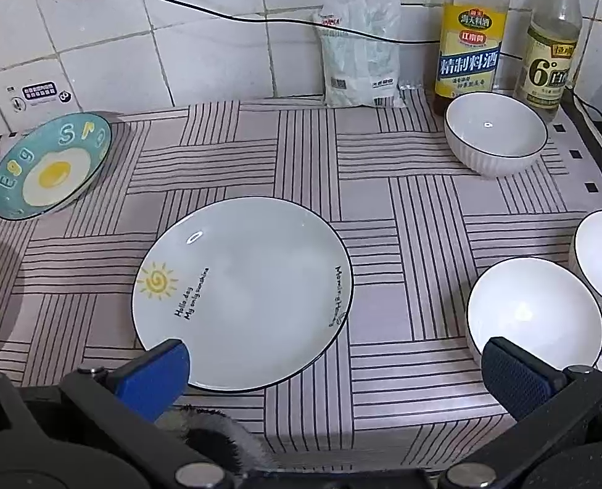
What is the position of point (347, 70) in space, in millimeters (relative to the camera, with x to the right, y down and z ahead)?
(54, -211, 525)

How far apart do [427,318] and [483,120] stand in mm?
260

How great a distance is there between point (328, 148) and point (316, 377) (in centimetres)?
28.3

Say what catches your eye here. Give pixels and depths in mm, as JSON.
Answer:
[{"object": "big sun plate", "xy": [243, 293], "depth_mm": 423}, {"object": "bottles", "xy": [471, 16], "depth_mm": 439}]

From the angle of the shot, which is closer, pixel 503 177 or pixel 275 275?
pixel 275 275

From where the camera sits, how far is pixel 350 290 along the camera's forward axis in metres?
0.379

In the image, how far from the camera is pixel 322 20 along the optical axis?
19.75 inches

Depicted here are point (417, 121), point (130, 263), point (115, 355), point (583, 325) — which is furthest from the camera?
point (417, 121)

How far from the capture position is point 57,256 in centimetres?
47.8

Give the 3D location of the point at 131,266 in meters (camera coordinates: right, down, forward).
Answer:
(-0.179, 0.023, 0.459)

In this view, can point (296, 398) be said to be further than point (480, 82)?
No

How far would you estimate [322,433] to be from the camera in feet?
1.115

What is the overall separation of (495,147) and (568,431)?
0.495m

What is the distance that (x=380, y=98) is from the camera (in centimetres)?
55.4

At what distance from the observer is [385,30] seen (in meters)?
0.500

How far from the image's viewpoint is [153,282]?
1.379ft

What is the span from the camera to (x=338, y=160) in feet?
1.717

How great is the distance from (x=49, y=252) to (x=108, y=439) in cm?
49.3
